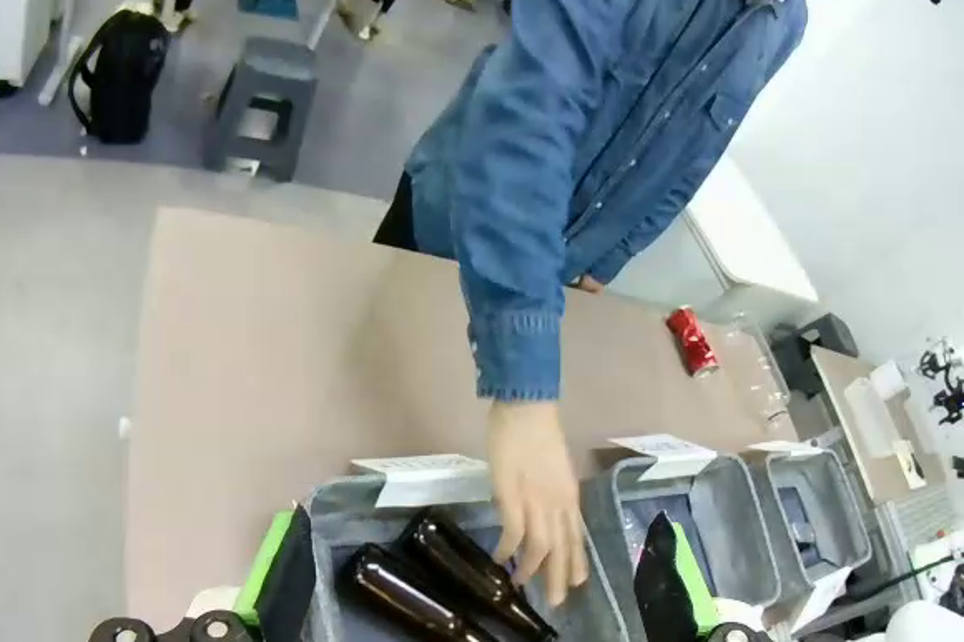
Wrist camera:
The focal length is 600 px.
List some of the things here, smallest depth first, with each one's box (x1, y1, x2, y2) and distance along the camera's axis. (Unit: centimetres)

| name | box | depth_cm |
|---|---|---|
| white paper sign | [352, 454, 492, 507] | 55.1 |
| white paper sign | [610, 434, 716, 481] | 70.8 |
| clear plastic bottle | [622, 507, 648, 570] | 73.8 |
| white paper sign | [791, 567, 853, 635] | 75.7 |
| white paper sign | [750, 441, 824, 457] | 88.7 |
| gray plastic bin | [750, 451, 871, 599] | 94.4 |
| red soda can | [666, 306, 720, 376] | 99.0 |
| white cabinet | [610, 156, 818, 329] | 141.8 |
| black backpack | [68, 10, 170, 143] | 157.7 |
| gray plastic stool | [204, 37, 317, 181] | 178.2 |

